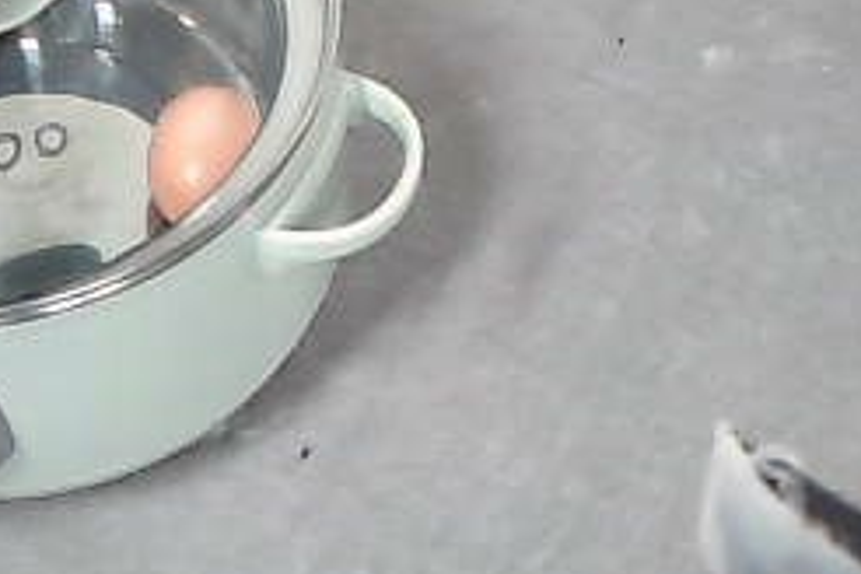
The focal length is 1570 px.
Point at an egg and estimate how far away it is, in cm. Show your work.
Pixel: (201, 145)
Edges: (151, 184), (242, 93)
Size in the image = √((242 - 151)² + (184 - 93)²) = 129 px
Physical size ≈ 4.6 cm
Distance from the camera = focal length × physical size / size in the image = 1570 × 4.6 / 129 = 56.0 cm
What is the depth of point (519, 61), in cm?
67.3
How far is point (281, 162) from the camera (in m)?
0.480
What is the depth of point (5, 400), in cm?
47.5
